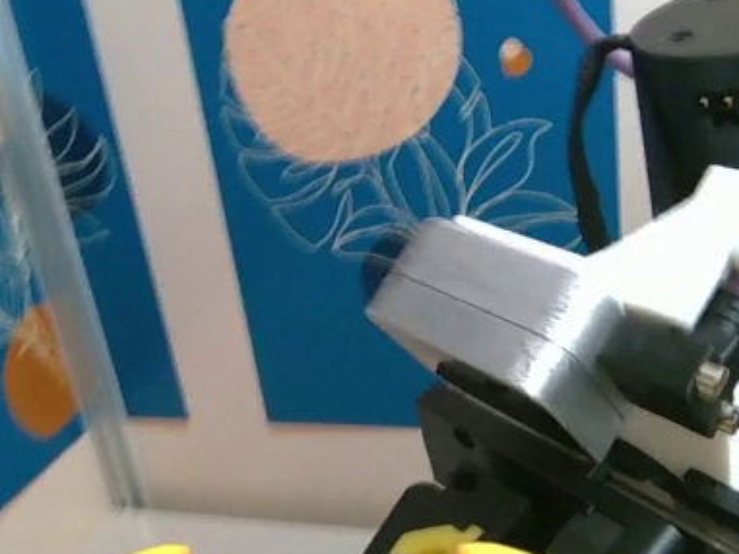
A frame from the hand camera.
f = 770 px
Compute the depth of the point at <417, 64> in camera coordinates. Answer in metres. 0.736 m
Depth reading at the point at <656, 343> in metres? 0.122 m
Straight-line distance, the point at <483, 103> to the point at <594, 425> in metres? 0.634 m
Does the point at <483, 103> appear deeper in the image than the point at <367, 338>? no
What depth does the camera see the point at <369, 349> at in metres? 0.869 m
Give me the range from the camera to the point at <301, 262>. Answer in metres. 0.852 m
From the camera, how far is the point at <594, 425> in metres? 0.131 m
